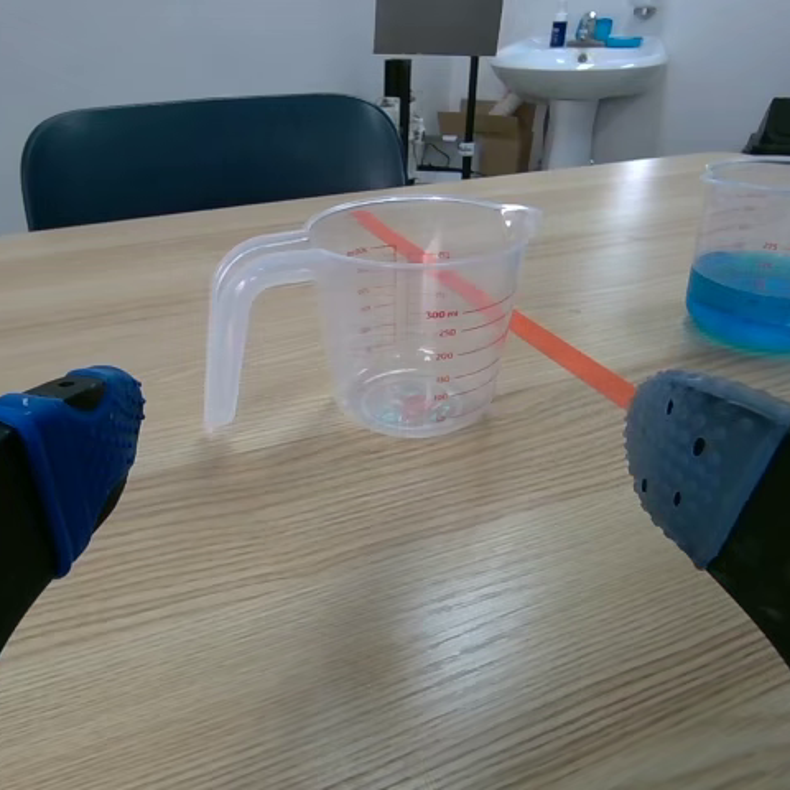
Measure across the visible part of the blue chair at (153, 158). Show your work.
Physical span ≈ 42.4 cm
Endpoints: (19, 175), (397, 129)
Span in the image = √((397 − 19)² + (175 − 129)²) = 381 px
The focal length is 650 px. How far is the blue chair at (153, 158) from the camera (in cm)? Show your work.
Distance from the camera = focal length × physical span ÷ span in the image = 650 × 42.4 ÷ 381 = 72.3 cm
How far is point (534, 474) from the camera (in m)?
0.266
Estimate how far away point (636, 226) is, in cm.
55.7
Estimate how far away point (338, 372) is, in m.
0.291
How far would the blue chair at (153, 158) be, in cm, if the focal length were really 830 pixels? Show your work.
Distance from the camera = focal length × physical span ÷ span in the image = 830 × 42.4 ÷ 381 = 92.4 cm
